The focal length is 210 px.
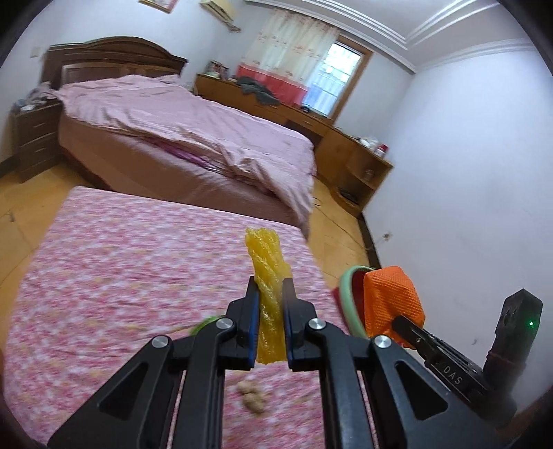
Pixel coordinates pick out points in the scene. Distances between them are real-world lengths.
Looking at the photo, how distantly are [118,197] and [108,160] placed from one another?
808mm

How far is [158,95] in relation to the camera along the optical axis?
59.51 inches

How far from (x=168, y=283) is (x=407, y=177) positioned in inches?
84.52

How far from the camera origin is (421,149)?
1.623m

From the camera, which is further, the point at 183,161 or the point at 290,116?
the point at 290,116

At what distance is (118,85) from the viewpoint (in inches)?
45.35

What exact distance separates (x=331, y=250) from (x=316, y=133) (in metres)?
1.950

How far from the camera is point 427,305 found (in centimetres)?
93.1

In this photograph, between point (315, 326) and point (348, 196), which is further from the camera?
point (348, 196)

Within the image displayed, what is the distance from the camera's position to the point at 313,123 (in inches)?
109.99

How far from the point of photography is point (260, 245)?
0.122 meters

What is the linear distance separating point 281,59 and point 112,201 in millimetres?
3479

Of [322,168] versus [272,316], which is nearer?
[272,316]

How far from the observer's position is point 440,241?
41.29 inches

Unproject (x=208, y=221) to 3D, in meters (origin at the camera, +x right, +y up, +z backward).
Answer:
(-0.137, 0.015, -0.430)

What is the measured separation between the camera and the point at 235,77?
2.812 meters

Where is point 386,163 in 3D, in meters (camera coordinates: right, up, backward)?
(1.314, 0.762, -2.142)
